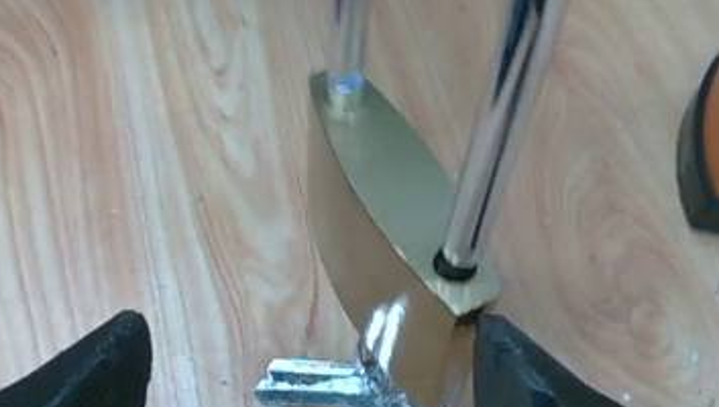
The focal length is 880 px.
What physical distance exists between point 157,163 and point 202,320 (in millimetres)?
47

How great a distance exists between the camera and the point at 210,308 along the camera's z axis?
0.701ft

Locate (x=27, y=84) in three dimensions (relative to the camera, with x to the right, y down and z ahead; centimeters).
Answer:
(-9.3, -3.3, 24.5)

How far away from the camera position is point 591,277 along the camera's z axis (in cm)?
21.6

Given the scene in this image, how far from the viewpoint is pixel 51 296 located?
0.22 m

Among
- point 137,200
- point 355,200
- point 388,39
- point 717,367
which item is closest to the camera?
point 355,200

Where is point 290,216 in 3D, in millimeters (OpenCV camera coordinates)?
(-18, 3, 225)

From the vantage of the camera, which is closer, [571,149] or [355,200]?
[355,200]

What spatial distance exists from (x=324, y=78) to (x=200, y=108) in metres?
0.09

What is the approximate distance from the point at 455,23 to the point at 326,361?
10.7cm

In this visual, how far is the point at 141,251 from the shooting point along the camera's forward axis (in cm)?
22.1

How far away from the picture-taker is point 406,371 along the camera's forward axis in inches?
6.41

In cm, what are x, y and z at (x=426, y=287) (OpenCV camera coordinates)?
(1.1, 1.4, 14.2)

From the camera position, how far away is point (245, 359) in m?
0.21

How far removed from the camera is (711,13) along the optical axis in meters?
0.25

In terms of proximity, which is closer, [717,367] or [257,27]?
[717,367]

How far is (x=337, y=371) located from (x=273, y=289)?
2.7 centimetres

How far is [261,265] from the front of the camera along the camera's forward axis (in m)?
0.22

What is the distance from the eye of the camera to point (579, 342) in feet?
0.69

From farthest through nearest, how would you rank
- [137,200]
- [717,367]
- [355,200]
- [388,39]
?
[388,39] → [137,200] → [717,367] → [355,200]

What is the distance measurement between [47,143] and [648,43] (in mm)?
169
